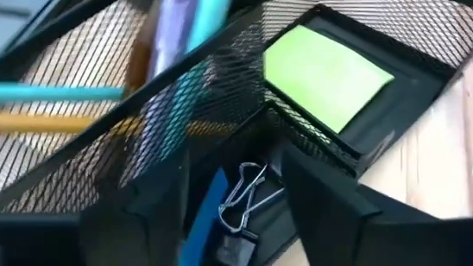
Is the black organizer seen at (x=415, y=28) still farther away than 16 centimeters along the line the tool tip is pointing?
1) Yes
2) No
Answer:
2) No
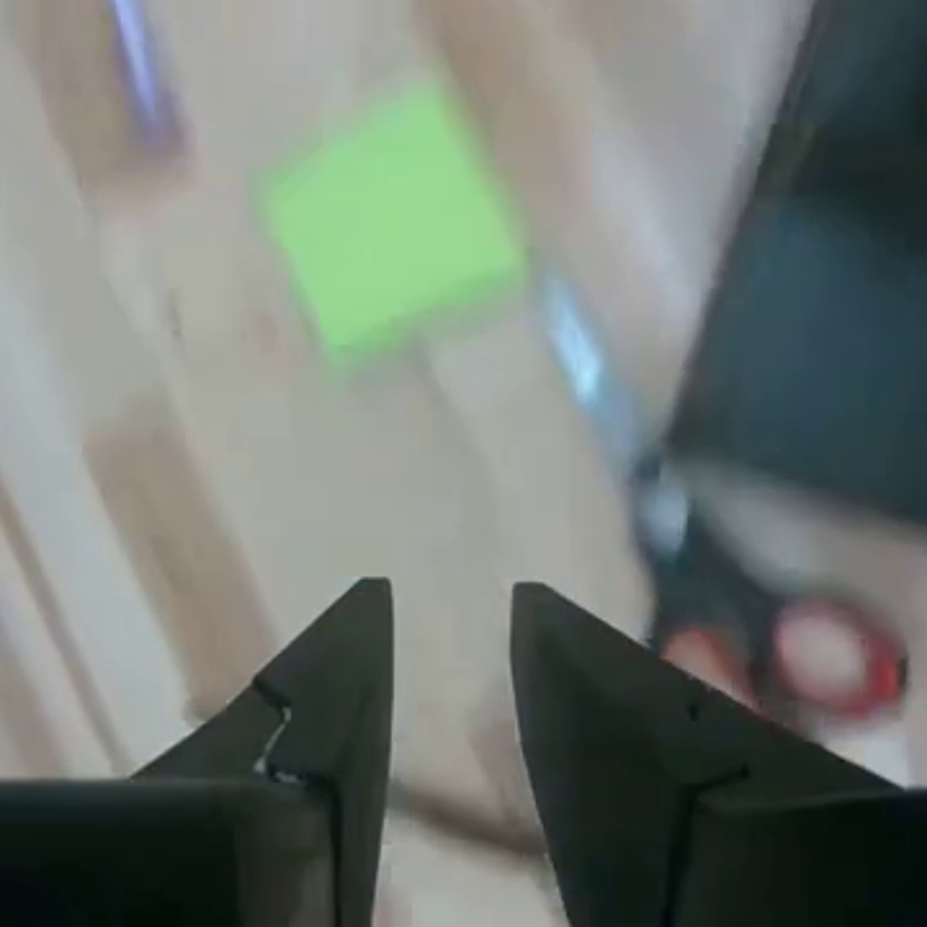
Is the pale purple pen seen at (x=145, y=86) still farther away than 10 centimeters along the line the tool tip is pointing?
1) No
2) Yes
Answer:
2) Yes
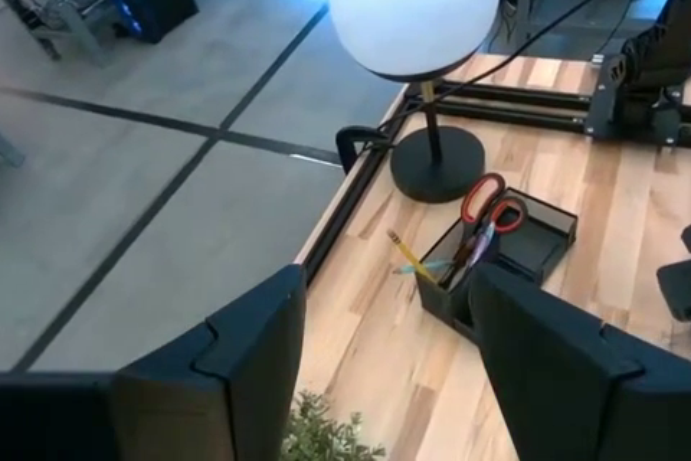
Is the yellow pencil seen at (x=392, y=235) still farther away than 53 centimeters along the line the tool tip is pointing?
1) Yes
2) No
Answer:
2) No
